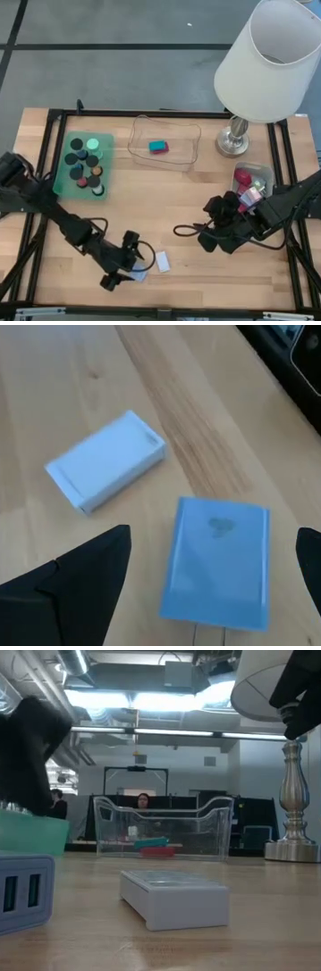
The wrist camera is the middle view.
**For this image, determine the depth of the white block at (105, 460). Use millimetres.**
About 163 mm from the camera.

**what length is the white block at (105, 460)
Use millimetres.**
Maybe 62 mm.

